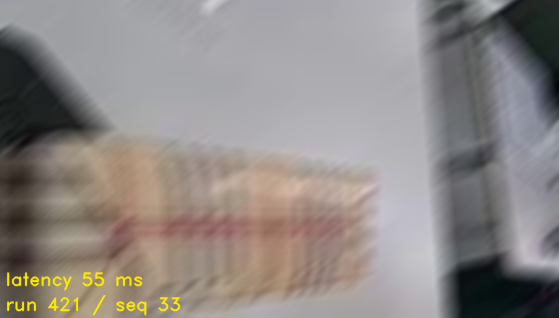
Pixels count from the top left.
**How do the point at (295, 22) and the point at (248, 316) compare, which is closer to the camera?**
point at (248, 316)

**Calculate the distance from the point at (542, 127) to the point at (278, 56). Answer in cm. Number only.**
110.4

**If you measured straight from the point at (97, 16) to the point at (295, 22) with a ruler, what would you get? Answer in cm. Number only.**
15.1

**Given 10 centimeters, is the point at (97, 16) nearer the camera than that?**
no

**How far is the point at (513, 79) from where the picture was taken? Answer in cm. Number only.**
119.0

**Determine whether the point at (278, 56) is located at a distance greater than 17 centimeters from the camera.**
yes

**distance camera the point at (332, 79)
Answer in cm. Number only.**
41.8

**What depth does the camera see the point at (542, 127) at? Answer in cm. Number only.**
131.7

